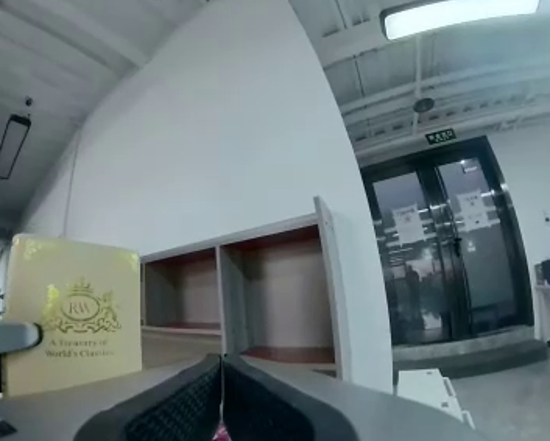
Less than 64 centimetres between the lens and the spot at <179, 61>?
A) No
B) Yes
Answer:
A)
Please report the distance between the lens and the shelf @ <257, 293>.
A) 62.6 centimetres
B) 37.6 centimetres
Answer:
A)
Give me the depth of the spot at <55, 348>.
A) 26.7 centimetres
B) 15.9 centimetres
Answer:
B)
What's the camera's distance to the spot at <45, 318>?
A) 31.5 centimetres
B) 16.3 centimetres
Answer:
B)
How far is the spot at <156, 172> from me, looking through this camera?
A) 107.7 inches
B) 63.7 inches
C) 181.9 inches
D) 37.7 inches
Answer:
D)
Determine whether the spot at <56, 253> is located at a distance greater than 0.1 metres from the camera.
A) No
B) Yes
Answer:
B)
